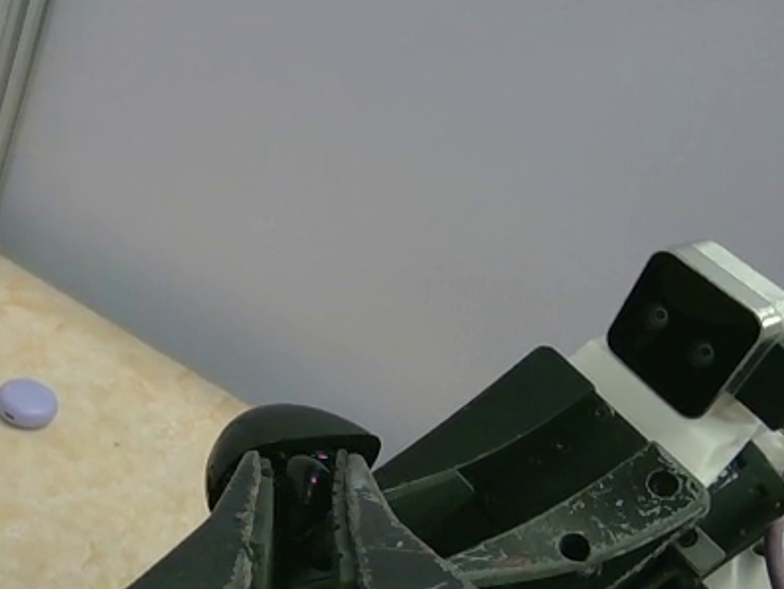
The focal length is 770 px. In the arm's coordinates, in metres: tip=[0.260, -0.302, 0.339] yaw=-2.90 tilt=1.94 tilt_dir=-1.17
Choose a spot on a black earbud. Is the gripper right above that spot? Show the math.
Black earbud: at (309, 487)
Where the gripper would land: (292, 505)
Gap right in the picture ≈ 0.002 m
Gap up in the picture ≈ 0.005 m
Picture right, in the arm's axes = (cos(yaw), sin(yaw)) = (cos(-2.90), sin(-2.90)) = (-0.971, -0.239)
Picture up, in the arm's axes = (-sin(yaw), cos(yaw)) = (0.239, -0.971)
Move = gap right × picture right + gap up × picture up = 0.002 × (-0.971, -0.239) + 0.005 × (0.239, -0.971) = (-0.001, -0.005) m
Target = tip + move = (0.260, -0.302) + (-0.001, -0.005) = (0.259, -0.307) m
Length of the move = √((-0.001)² + (-0.005)²) = 0.005 m
Lined up (within 0.02 m)? 0.005 < 0.02, so yes
